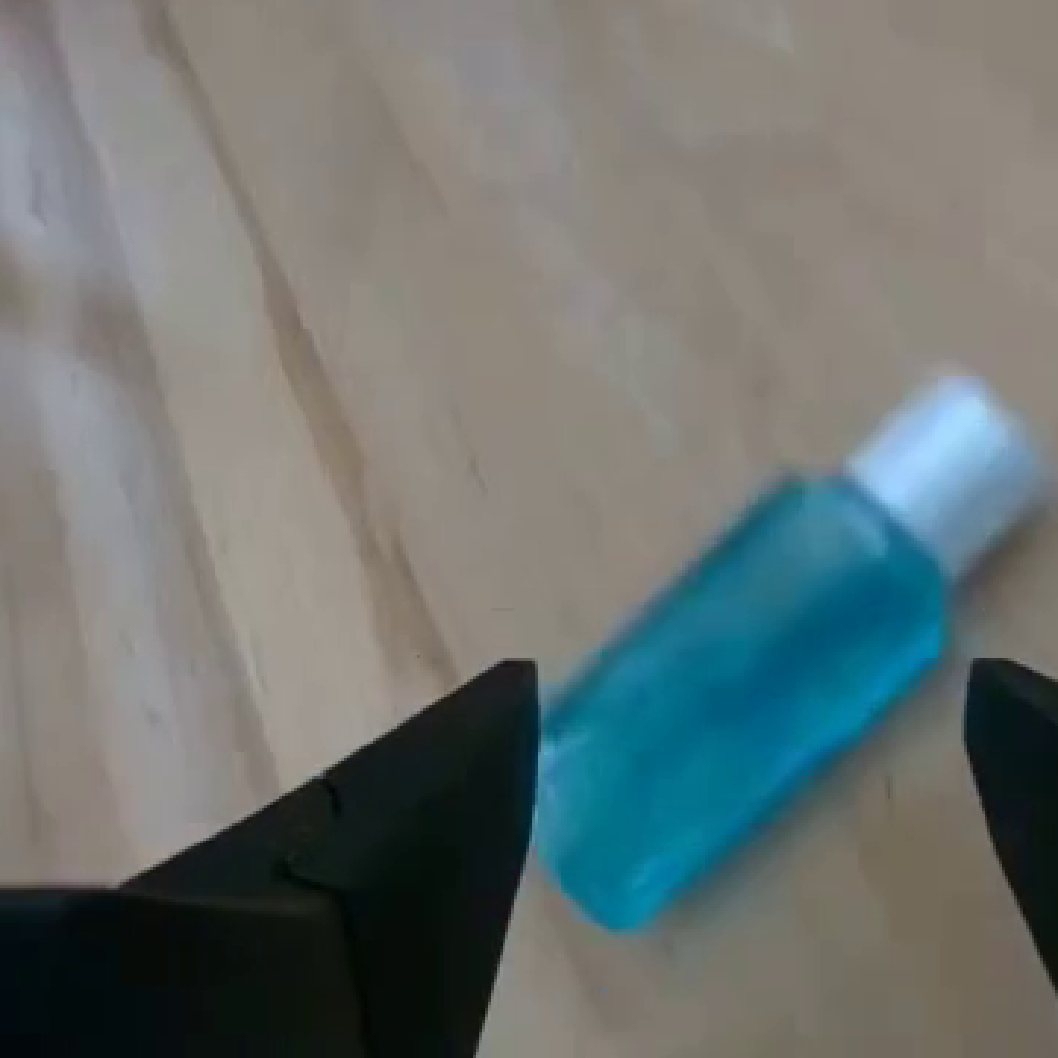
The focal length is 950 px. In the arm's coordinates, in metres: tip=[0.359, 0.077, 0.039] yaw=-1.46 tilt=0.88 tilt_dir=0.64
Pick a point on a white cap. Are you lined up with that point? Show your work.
White cap: at (950, 465)
Spot straight below the gripper: (847, 736)
Error right in the picture ~ 0.019 m
Error up in the picture ~ 0.036 m
Picture right, in the arm's axes = (cos(yaw), sin(yaw)) = (cos(-1.46), sin(-1.46)) = (0.111, -0.994)
Picture up, in the arm's axes = (-sin(yaw), cos(yaw)) = (0.994, 0.111)
Move = error right * picture right + error up * picture up = 0.019 * (0.111, -0.994) + 0.036 * (0.994, 0.111) = (0.038, -0.015) m
New position = tip + move = (0.359, 0.077) + (0.038, -0.015) = (0.397, 0.062) m
Distance to move = sqrt(0.038**2 + (-0.015)**2) = 0.041 m
Lined up (within 0.02 m)? 0.041 >= 0.02, so no
